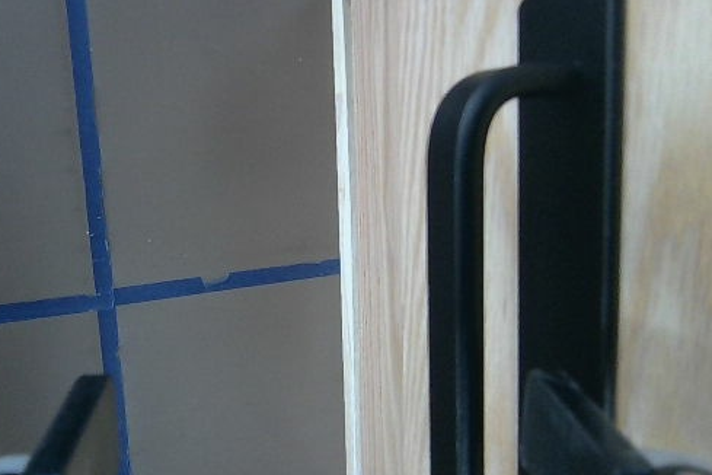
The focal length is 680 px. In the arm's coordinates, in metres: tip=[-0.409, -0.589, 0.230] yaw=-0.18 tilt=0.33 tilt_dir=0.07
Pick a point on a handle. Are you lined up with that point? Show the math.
Handle: at (455, 316)
Going straight down, the gripper lands at: (172, 254)
Gap right in the image ≈ 0.023 m
Gap up in the image ≈ 0.021 m, after correcting for the viewing angle (in raw pixels, the point is below the landing spot)
Image right, in the arm's axes = (cos(yaw), sin(yaw)) = (cos(-0.18), sin(-0.18)) = (0.984, -0.179)
Image up, in the arm's axes = (-sin(yaw), cos(yaw)) = (0.179, 0.984)
Move = gap right × image right + gap up × image up = 0.023 × (0.984, -0.179) + 0.021 × (0.179, 0.984) = (0.026, 0.017) m
New position = tip + move = (-0.409, -0.589) + (0.026, 0.017) = (-0.383, -0.572) m
Distance to move = √(0.026² + 0.017²) = 0.031 m
Lined up (within 0.02 m)? 0.031 ≥ 0.02, so no
